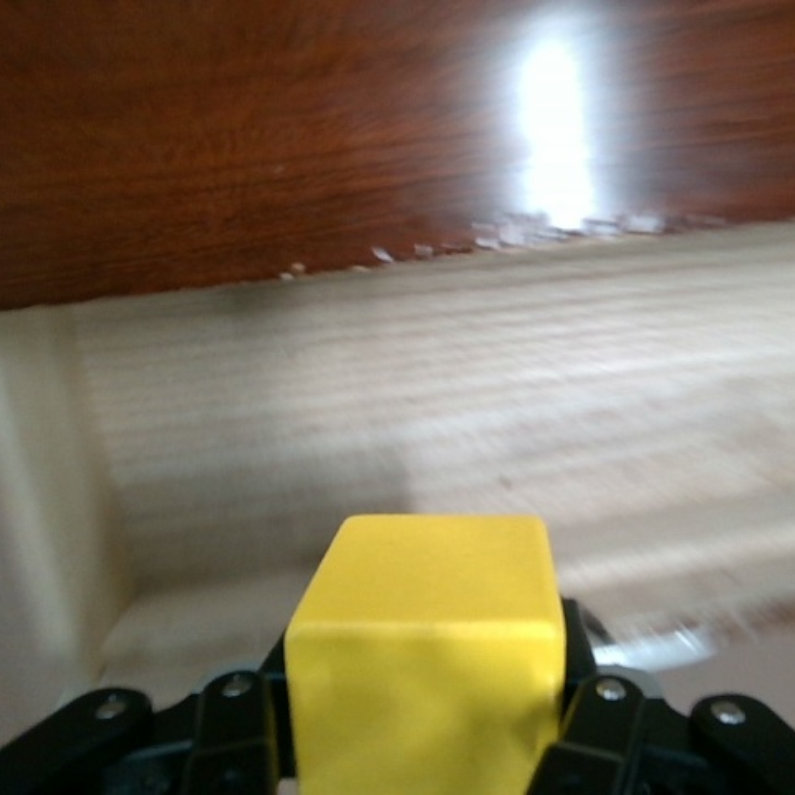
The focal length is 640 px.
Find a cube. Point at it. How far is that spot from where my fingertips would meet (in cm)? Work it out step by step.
Where the fingertips would meet: at (445, 633), depth: about 16.4 cm
Cube: at (426, 655), depth: about 11.5 cm
Ahead = object depth - fingertip depth = 11.5 - 16.4 = -4.9 cm
Right of the fingertips: about 0.0 cm
Down from the fingertips: about -1.4 cm
Total distance = sqrt(ahead^2 + right^2 + down^2) = sqrt((-4.9)^2 + 0.0^2 + (-1.4)^2) = 5.1 cm
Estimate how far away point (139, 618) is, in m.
0.232
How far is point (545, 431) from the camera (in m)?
0.265
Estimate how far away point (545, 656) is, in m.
0.116
